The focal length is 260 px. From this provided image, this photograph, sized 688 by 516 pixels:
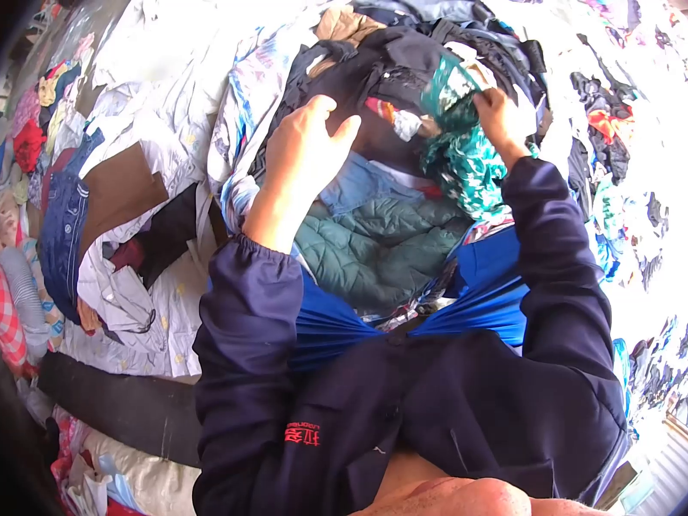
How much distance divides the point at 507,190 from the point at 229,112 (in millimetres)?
744

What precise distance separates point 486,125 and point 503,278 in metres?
0.28

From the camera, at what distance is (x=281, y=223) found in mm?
266

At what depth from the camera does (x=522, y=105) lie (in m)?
0.54

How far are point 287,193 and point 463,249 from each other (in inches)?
18.37

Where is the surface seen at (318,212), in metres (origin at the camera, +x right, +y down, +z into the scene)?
(-0.072, -0.126, 0.719)

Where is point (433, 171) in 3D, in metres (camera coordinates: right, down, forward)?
(0.236, -0.230, 0.643)

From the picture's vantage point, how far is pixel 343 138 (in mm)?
281

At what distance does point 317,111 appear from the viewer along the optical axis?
25.8 cm

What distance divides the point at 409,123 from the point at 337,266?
1.330ft

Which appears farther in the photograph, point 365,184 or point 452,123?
point 365,184

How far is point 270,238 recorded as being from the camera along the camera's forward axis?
0.870 feet

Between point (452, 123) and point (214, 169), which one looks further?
point (214, 169)

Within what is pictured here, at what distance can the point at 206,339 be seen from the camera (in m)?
0.28

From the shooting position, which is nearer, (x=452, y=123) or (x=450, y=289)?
(x=452, y=123)

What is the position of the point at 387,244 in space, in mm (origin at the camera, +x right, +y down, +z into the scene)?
(125, -37, 750)

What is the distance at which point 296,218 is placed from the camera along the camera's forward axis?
0.913 ft

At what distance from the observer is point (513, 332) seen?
1.295 ft

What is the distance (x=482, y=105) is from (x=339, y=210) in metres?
0.44

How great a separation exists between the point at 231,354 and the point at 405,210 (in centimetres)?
60.2

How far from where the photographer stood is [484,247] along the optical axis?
0.52 meters
